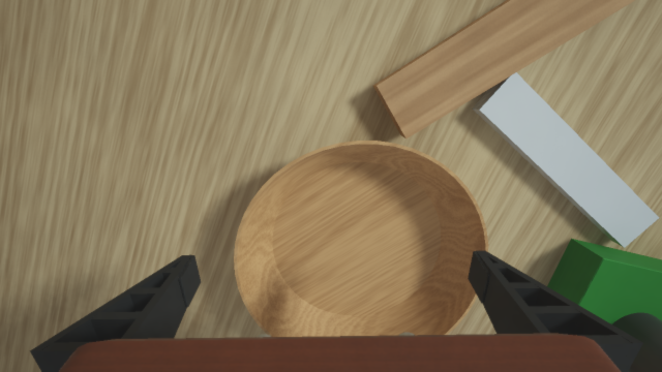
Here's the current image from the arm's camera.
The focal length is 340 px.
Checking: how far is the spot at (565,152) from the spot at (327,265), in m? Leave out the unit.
0.157
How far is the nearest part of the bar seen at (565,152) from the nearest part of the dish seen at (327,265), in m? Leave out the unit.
0.040
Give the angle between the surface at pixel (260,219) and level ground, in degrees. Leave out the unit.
58
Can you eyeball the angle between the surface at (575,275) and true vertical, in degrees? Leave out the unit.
0
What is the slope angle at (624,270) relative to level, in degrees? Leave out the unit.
1
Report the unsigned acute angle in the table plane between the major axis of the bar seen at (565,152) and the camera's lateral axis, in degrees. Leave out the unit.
40
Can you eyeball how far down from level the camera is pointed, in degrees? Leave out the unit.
73
